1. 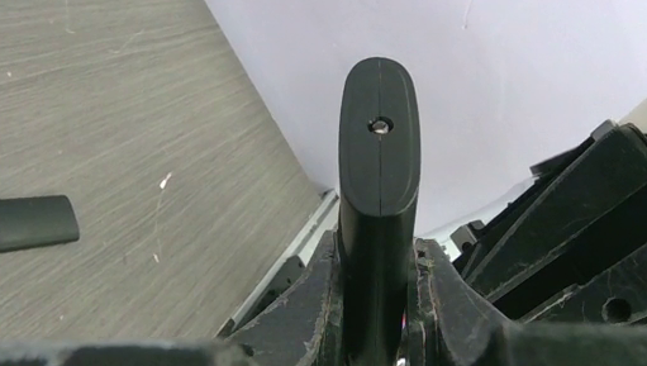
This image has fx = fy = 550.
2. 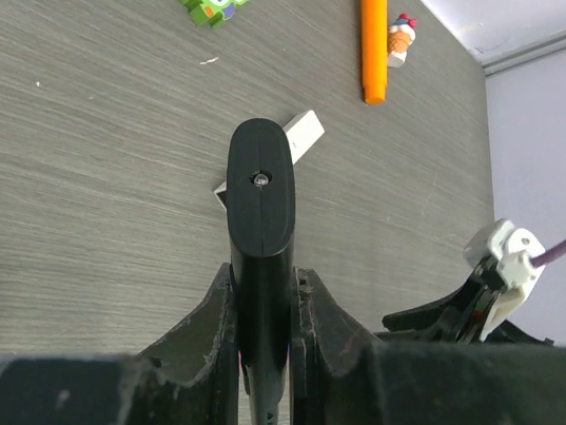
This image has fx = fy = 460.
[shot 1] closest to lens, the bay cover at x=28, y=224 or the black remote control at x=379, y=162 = the black remote control
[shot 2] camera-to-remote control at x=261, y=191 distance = 10 centimetres
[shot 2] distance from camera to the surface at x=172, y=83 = 39 centimetres
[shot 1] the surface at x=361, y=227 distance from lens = 9 centimetres
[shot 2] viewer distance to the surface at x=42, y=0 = 32 centimetres
